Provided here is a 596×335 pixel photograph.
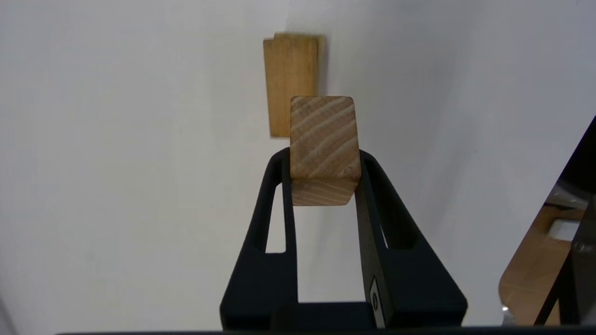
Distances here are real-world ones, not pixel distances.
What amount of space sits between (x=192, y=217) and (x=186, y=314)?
0.145m

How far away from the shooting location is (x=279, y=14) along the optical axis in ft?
0.660

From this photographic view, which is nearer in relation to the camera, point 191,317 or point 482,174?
point 482,174

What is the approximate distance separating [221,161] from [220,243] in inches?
3.53

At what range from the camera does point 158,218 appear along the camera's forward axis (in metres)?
0.294

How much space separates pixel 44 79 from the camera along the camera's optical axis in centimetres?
24.5

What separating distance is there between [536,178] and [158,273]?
0.368 meters

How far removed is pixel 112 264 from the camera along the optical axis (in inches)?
13.08

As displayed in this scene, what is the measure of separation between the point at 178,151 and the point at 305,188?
182 millimetres

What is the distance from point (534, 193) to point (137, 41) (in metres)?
0.324

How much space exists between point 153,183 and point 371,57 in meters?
0.216

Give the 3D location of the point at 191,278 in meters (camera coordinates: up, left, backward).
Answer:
(-0.116, 0.121, -0.325)

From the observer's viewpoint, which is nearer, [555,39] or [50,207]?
[555,39]

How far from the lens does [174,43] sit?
0.218 m

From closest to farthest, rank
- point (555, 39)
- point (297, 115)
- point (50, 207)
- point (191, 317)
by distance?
1. point (297, 115)
2. point (555, 39)
3. point (50, 207)
4. point (191, 317)

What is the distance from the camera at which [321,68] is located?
213 mm

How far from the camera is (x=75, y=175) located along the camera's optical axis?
0.284 metres

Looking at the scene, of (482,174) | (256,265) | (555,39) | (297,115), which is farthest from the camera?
(482,174)

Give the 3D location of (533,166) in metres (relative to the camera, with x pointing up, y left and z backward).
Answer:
(0.004, -0.173, -0.222)

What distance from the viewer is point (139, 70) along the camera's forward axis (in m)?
0.231

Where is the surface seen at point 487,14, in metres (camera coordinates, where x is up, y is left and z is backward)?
(0.098, -0.115, -0.186)

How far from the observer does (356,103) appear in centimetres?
22.0

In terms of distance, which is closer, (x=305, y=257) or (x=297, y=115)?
(x=297, y=115)
